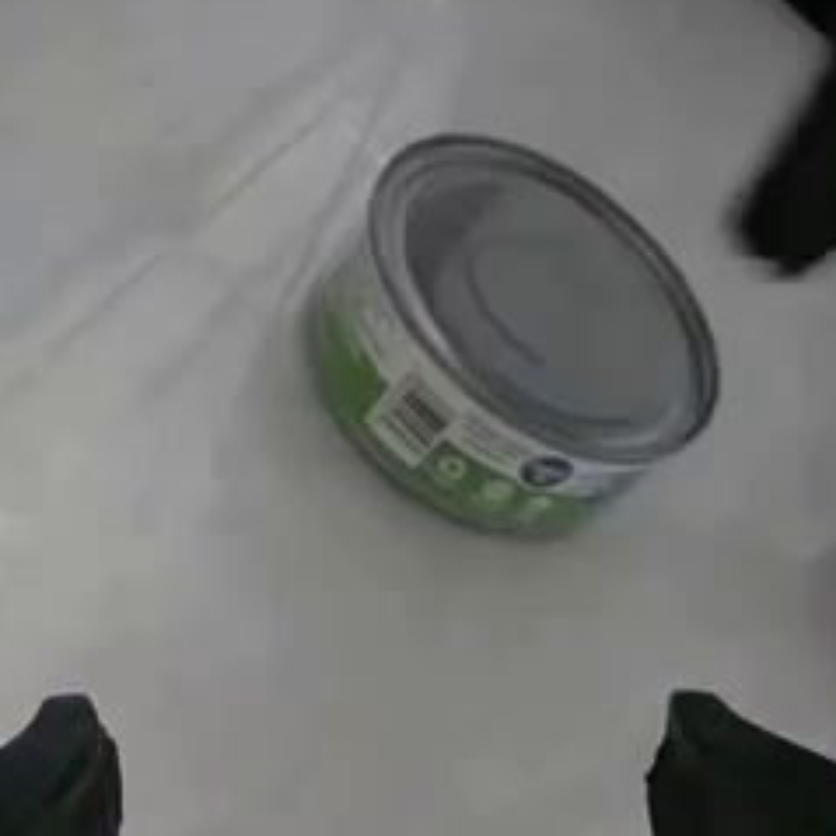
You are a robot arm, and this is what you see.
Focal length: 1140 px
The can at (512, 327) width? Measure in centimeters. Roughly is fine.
8 centimeters
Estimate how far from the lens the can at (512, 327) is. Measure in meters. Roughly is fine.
0.23 meters
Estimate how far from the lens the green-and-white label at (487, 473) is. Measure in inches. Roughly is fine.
9 inches
